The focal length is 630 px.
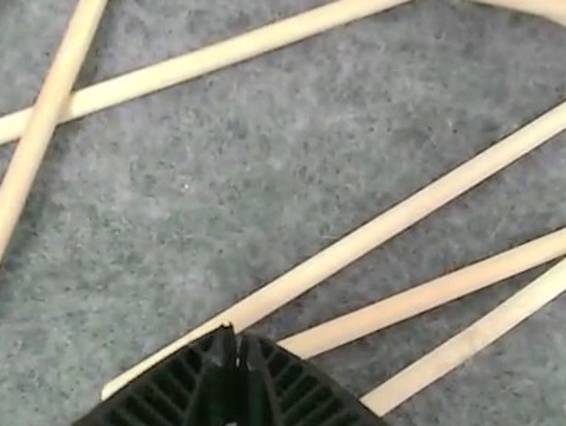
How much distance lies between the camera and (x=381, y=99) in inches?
6.23

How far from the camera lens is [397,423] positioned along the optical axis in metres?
0.142

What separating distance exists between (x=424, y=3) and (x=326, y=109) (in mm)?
38

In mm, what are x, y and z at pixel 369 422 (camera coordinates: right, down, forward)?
(14, 33, 99)

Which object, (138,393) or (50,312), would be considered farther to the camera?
(50,312)

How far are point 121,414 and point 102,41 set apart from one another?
95 millimetres

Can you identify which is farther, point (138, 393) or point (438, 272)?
point (438, 272)

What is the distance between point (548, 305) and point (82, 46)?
12.6 centimetres

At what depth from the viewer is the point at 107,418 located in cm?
9.8

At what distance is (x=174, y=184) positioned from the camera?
14.9cm

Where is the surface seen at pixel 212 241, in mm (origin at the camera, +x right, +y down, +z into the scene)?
(-17, 7, 147)

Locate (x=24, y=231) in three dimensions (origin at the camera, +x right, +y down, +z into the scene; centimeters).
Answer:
(-5.9, 0.4, 14.4)

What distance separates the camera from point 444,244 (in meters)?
0.152

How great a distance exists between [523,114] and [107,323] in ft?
0.369

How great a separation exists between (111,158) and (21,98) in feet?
0.085

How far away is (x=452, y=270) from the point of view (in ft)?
0.495

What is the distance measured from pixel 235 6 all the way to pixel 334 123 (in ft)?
0.127

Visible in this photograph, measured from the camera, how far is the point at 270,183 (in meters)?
0.151

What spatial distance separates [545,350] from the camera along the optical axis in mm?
149

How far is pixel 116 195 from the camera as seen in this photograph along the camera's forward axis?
0.483ft
